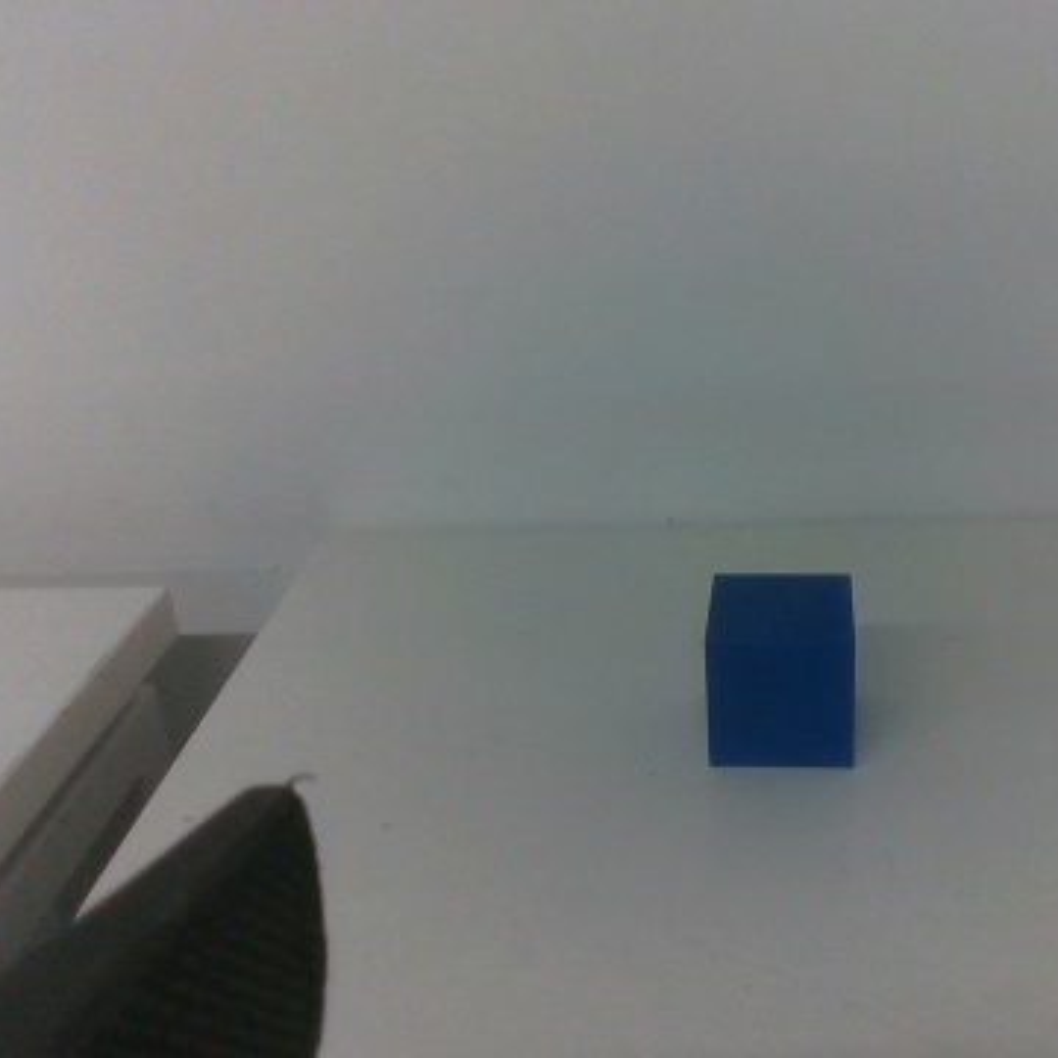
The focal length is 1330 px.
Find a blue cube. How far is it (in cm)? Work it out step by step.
Location: (783, 668)
Edges: (780, 574), (780, 765)
Size in the image = 765 − 574 = 191 px
Actual size ≈ 6.7 cm
Depth = focal length × actual size / size in the image = 1330 × 6.7 / 191 = 46.7 cm
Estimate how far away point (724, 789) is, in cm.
44.4
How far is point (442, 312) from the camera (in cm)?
59.7
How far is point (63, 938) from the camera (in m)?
0.09
